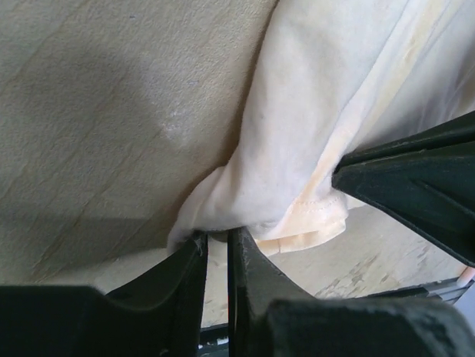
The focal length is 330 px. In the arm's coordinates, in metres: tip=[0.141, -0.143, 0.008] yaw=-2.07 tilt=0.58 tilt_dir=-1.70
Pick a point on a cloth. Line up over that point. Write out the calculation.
Cloth: pixel (330, 99)
Going straight down, the gripper lands at: (216, 222)
Offset right in the image ≈ 0.038 m
Offset up in the image ≈ 0.060 m
Image right, in the arm's axes = (cos(yaw), sin(yaw)) = (cos(-2.07), sin(-2.07)) = (-0.479, -0.878)
Image up, in the arm's axes = (-sin(yaw), cos(yaw)) = (0.878, -0.479)
Move = offset right · image right + offset up · image up = 0.038 · (-0.479, -0.878) + 0.060 · (0.878, -0.479) = (0.034, -0.062) m
New position = tip + move = (0.141, -0.143) + (0.034, -0.062) = (0.175, -0.205) m
Length of the move = √(0.034² + (-0.062)²) = 0.071 m
Lined up before the move (within 0.02 m)? 0.071 ≥ 0.02, so no
